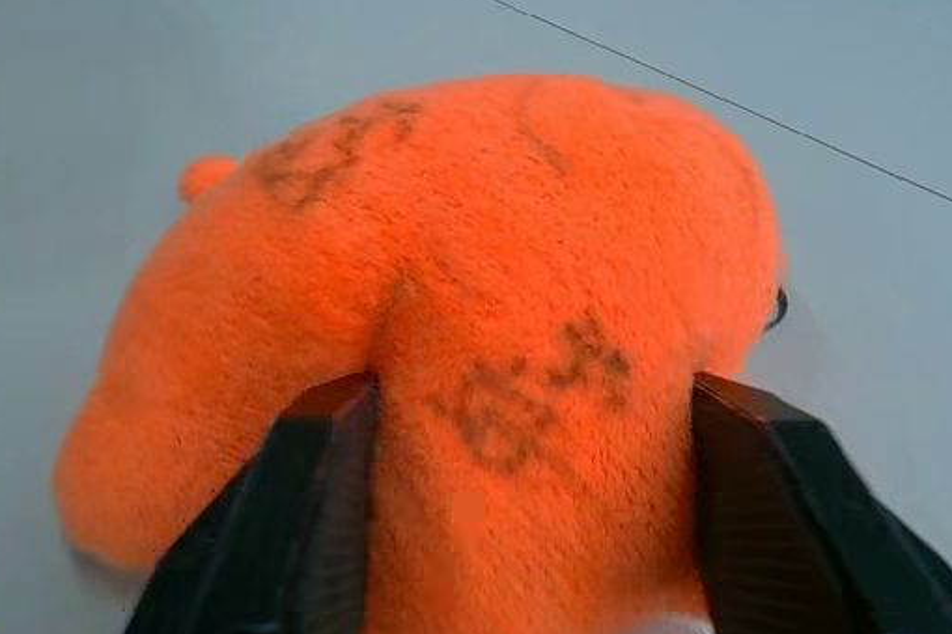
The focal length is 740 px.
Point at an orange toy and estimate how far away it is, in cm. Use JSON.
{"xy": [527, 248], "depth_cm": 9.1}
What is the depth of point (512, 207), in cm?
9.3
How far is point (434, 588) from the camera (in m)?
0.083
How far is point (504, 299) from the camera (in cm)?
8.9
